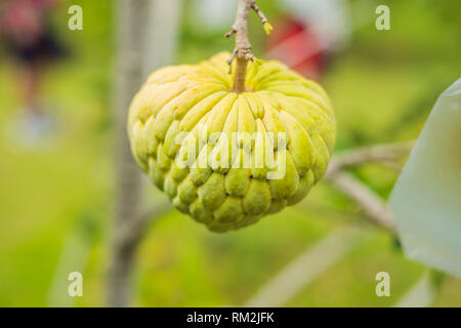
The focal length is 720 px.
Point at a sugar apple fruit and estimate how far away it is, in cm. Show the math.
Position in the image: (231, 138)
Edges: (128, 132), (333, 145)
Apparent size = sqrt((333 - 128)^2 + (145 - 132)^2) = 205 px
Physical size: about 9.3 cm
Distance = focal length * physical size / apparent size = 720 * 9.3 / 205 = 32.7 cm
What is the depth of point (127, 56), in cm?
43.2
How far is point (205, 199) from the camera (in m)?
0.326
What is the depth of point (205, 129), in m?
0.320
